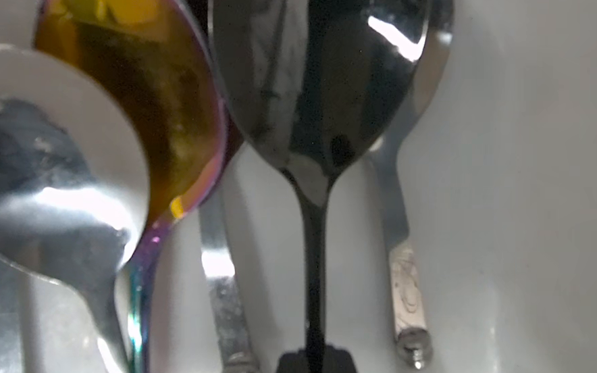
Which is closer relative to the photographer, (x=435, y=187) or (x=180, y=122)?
(x=180, y=122)

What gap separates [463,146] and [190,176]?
0.204ft

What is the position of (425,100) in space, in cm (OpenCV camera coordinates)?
(2.8, -1.8, 9.7)

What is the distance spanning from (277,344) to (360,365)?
0.021m

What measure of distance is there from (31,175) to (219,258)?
0.137 ft

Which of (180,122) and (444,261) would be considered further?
(444,261)

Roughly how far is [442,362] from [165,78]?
92mm

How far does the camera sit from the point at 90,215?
0.084 m

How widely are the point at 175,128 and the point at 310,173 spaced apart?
0.026 m

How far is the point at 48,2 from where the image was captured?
7.8cm

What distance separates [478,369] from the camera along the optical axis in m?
0.120

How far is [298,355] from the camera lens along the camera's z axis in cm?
9.8

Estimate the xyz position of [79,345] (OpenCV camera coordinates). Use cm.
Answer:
(-4.9, 3.2, 10.9)

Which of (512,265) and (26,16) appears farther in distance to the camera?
(512,265)

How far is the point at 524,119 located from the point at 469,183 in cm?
1.9

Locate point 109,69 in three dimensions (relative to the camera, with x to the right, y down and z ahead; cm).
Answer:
(-3.4, -2.0, 8.0)

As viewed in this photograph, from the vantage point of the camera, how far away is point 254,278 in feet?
0.358

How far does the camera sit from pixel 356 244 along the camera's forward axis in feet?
0.356

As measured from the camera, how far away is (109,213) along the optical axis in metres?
0.084

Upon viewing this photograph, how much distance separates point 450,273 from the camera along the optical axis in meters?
0.113

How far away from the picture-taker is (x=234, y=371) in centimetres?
11.3
